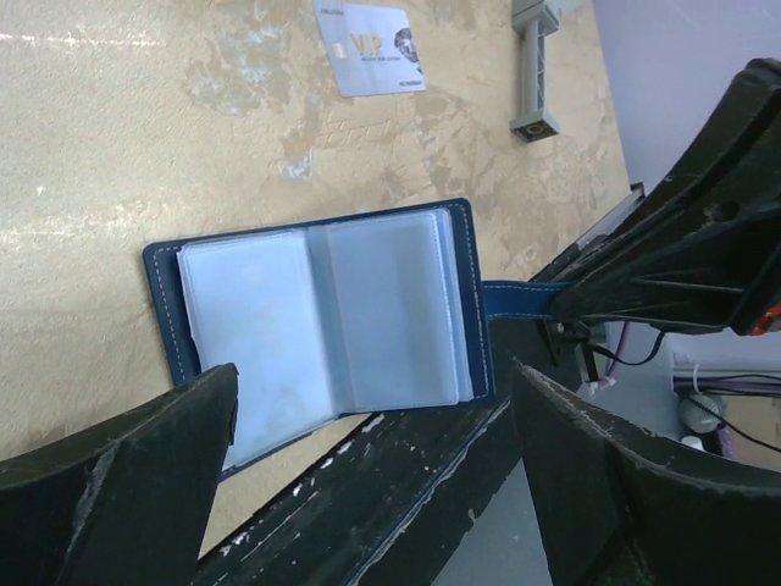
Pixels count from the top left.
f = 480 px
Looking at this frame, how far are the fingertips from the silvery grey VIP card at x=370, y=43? 0.233 metres
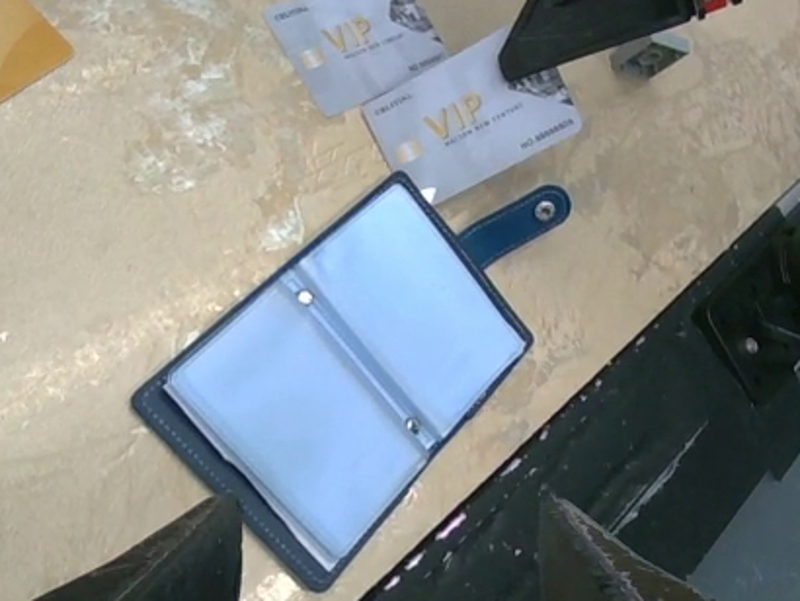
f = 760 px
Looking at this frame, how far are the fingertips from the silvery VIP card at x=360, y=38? 0.277 metres
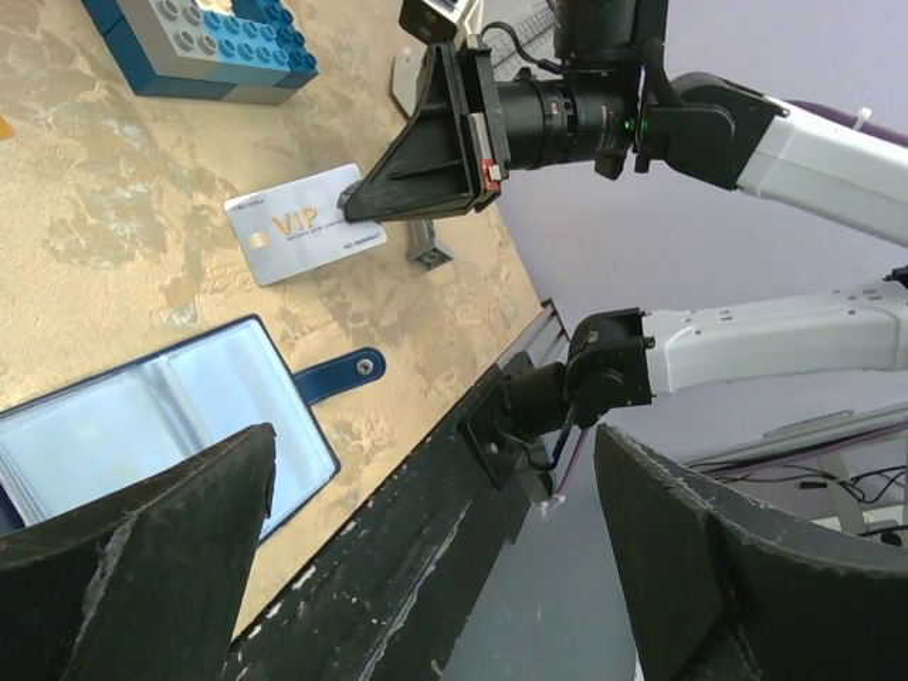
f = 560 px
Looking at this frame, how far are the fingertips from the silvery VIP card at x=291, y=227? 0.229 metres
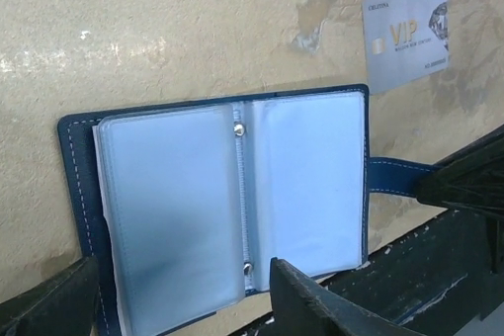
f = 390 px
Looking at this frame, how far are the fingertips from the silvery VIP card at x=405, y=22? 0.208 metres
